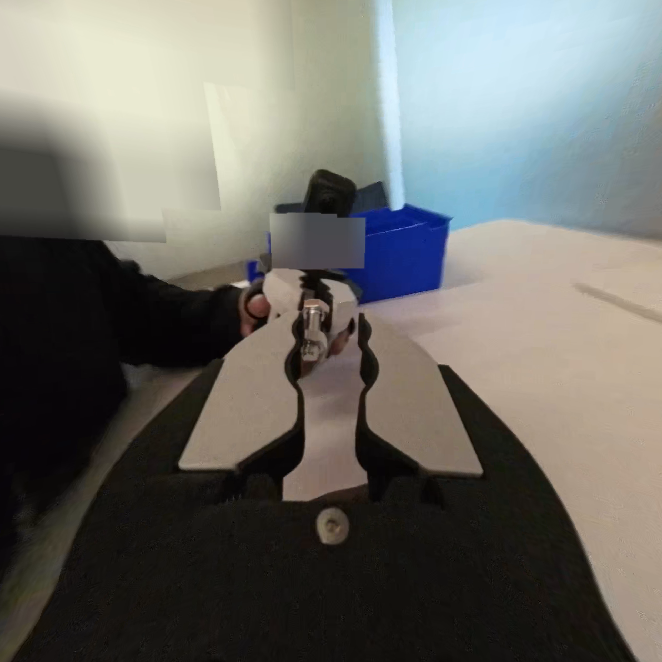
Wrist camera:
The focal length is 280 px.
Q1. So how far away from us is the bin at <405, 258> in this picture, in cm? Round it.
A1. The bin at <405, 258> sits about 38 centimeters away.

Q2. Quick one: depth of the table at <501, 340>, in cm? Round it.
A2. 29 centimeters or so.

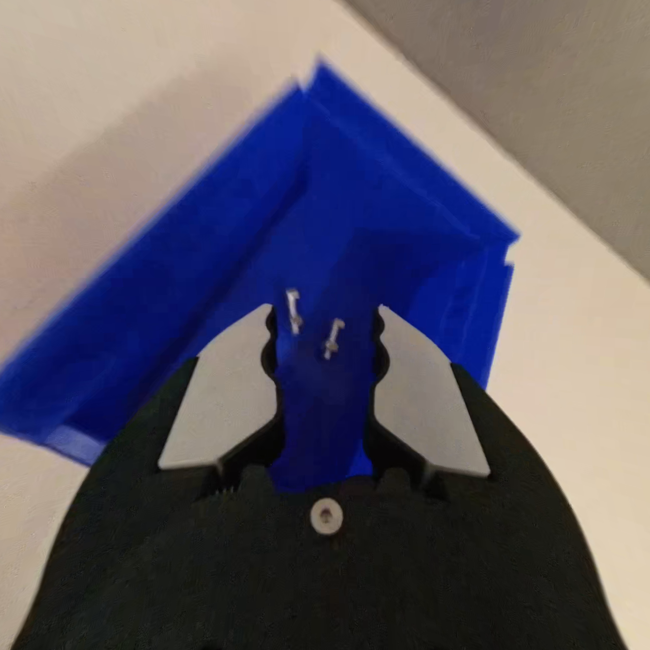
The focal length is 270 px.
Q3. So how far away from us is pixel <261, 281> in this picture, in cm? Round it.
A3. Pixel <261, 281> sits about 25 centimeters away.

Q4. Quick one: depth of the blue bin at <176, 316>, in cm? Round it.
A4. 20 centimeters or so.

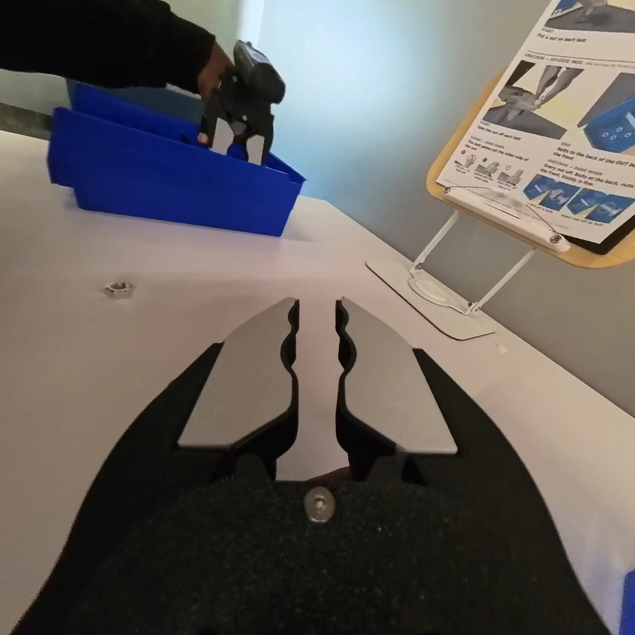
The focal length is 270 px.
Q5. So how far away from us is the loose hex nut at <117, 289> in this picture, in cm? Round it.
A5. The loose hex nut at <117, 289> sits about 23 centimeters away.

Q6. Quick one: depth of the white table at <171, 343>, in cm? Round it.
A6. 21 centimeters or so.

